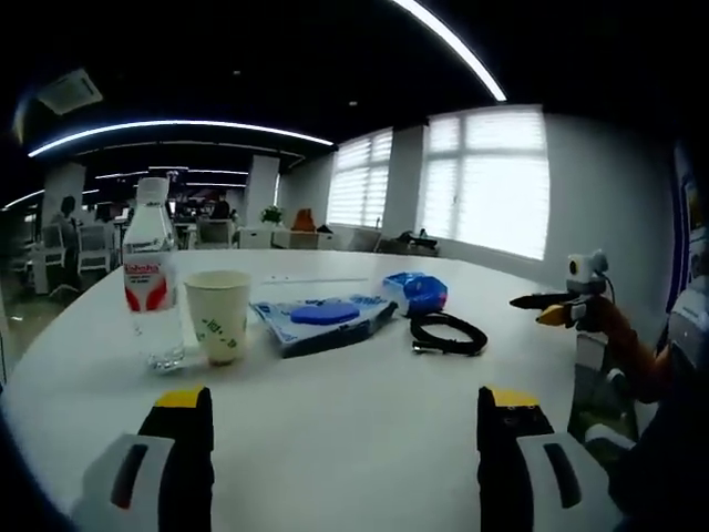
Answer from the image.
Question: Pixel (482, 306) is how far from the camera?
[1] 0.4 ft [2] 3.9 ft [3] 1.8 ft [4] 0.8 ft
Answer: 3

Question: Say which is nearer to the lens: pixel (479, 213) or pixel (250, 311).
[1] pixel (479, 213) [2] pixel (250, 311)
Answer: 2

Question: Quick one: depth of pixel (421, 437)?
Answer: 0.5 ft

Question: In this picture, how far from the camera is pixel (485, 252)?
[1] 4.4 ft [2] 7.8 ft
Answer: 2

